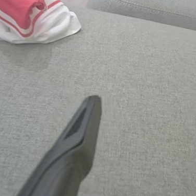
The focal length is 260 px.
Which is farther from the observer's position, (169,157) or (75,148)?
(169,157)

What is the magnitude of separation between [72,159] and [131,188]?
0.124m

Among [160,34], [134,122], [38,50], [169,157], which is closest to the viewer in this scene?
[169,157]

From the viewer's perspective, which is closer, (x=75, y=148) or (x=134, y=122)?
(x=75, y=148)

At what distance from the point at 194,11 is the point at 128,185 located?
0.522m

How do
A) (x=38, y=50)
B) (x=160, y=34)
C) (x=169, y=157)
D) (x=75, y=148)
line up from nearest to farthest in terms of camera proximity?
1. (x=75, y=148)
2. (x=169, y=157)
3. (x=38, y=50)
4. (x=160, y=34)

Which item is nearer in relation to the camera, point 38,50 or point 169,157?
point 169,157

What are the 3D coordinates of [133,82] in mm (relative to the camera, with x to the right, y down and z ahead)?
(39, -17, 275)

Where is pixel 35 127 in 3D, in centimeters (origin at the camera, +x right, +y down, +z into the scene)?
(-4.9, 2.3, 22.2)

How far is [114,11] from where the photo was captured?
592 mm

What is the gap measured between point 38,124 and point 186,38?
0.276 metres

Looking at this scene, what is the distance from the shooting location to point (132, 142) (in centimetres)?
21.8

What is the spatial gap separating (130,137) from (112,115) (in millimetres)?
28

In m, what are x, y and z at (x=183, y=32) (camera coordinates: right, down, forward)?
(0.147, -0.114, 0.418)

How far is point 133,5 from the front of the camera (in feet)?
1.893

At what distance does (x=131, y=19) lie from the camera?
1.426 feet

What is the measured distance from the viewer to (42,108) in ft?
0.777

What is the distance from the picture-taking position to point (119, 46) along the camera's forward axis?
328 millimetres

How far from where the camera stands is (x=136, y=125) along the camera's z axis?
23.1cm

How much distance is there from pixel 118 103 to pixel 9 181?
0.362 feet

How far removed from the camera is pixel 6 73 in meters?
0.267

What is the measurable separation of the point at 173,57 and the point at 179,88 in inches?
2.68

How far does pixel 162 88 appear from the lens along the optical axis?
0.272 meters
